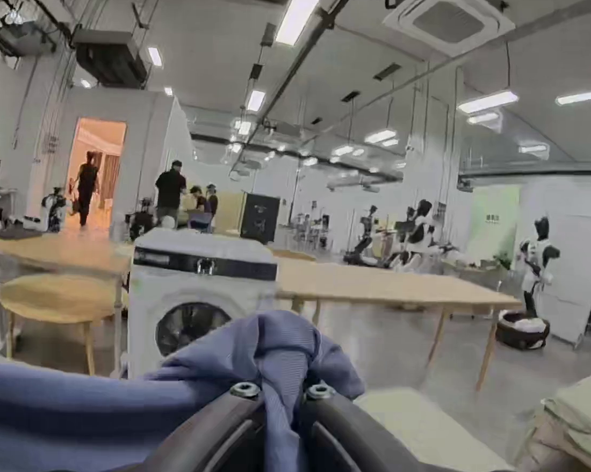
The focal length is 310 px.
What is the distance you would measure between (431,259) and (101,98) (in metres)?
6.517

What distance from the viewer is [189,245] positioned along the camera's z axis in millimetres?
1212

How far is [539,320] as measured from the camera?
283.7cm

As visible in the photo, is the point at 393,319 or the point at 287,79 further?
the point at 287,79

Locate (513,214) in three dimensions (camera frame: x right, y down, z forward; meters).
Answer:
(3.276, -0.336, 3.837)

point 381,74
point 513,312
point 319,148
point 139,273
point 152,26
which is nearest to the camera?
point 139,273

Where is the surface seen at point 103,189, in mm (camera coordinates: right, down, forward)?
(-3887, -977, 5378)

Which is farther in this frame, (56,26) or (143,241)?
(56,26)

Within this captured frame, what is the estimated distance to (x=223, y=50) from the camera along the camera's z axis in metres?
6.931

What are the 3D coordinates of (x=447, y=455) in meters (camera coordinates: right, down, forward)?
(0.352, 0.495, 0.521)

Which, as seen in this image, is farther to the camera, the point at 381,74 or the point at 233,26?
the point at 381,74

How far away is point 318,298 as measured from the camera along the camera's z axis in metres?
1.246

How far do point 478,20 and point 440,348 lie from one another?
10.801 feet

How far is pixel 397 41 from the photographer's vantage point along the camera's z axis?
18.185 ft

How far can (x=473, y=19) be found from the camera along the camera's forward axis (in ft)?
7.091

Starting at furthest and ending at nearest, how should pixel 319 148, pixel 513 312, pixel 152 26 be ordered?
pixel 319 148
pixel 152 26
pixel 513 312

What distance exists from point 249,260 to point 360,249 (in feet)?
17.995

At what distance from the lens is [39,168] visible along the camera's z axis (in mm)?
4231

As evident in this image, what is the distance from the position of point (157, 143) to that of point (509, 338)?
6454 mm

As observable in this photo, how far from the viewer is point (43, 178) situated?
14.520 ft

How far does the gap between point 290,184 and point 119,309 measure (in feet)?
23.530

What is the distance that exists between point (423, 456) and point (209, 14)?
24.877 feet

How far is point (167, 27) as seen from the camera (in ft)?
19.173
